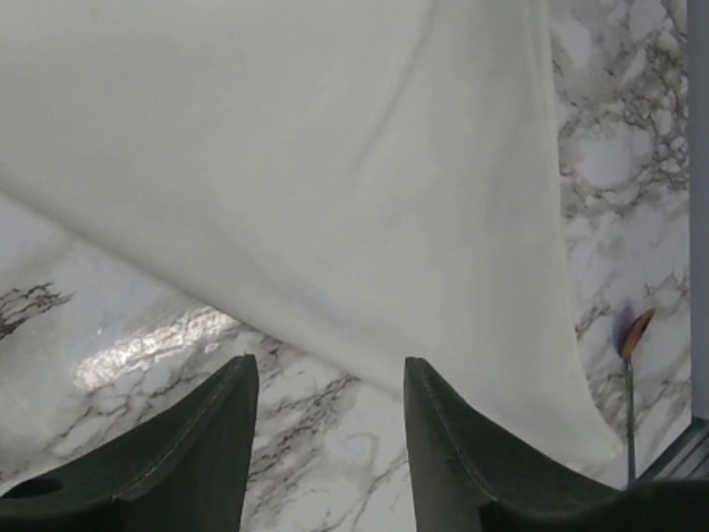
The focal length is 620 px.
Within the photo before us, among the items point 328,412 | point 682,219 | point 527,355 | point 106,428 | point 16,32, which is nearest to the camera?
point 16,32

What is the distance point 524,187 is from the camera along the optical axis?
0.43m

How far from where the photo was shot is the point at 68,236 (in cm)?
25.3

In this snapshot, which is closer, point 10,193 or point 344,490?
point 10,193

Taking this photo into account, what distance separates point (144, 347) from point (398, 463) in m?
0.19

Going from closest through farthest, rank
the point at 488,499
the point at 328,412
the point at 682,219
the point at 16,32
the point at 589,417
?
1. the point at 488,499
2. the point at 16,32
3. the point at 328,412
4. the point at 589,417
5. the point at 682,219

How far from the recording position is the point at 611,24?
478mm

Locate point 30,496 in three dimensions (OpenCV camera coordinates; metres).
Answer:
(-0.036, 0.026, 0.067)

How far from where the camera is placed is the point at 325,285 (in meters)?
0.34

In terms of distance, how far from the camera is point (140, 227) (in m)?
0.27

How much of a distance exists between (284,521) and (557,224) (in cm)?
28.6

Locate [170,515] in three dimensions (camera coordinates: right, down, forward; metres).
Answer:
(-0.023, 0.031, 0.075)

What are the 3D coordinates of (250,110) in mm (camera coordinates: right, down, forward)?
(-49, -73, 295)

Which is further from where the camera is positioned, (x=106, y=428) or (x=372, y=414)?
(x=372, y=414)

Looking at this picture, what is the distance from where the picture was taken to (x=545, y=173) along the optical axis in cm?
44.6

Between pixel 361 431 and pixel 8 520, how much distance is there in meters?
0.34

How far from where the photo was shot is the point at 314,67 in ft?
1.03

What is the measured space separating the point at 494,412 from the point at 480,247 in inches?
4.89

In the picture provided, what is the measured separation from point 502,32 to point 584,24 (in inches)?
3.84

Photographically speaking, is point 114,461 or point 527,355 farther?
point 527,355

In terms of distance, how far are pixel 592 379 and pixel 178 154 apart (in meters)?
0.41

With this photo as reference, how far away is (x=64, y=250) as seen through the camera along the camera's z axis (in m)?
0.25

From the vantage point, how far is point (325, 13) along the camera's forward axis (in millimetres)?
314
